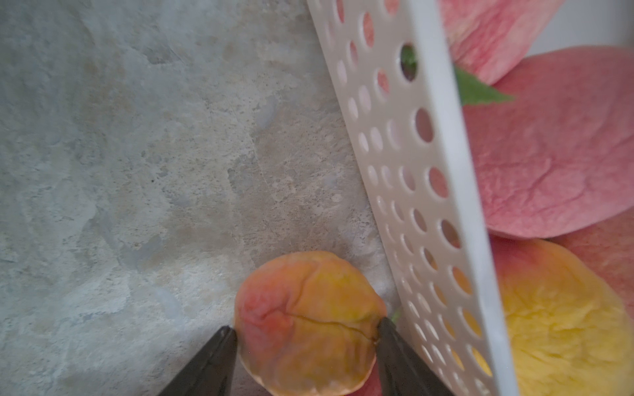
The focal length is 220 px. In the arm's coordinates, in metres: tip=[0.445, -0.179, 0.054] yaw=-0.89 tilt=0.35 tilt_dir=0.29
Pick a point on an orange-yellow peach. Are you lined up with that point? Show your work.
Orange-yellow peach: at (308, 291)
Where the gripper would land: (309, 330)
Error right in the picture ≈ -0.001 m
Error up in the picture ≈ 0.018 m
Picture right, in the arm's axes = (cos(yaw), sin(yaw)) = (cos(-0.89), sin(-0.89)) = (0.629, -0.777)
Picture up, in the arm's axes = (-sin(yaw), cos(yaw)) = (0.777, 0.629)
Move = error right · picture right + error up · picture up = -0.001 · (0.629, -0.777) + 0.018 · (0.777, 0.629) = (0.013, 0.012) m
Goal = tip + move = (0.445, -0.179) + (0.013, 0.012) = (0.458, -0.167) m
Length of the move = √(0.013² + 0.012²) = 0.018 m
Lined up (within 0.02 m)? 0.018 < 0.02, so yes
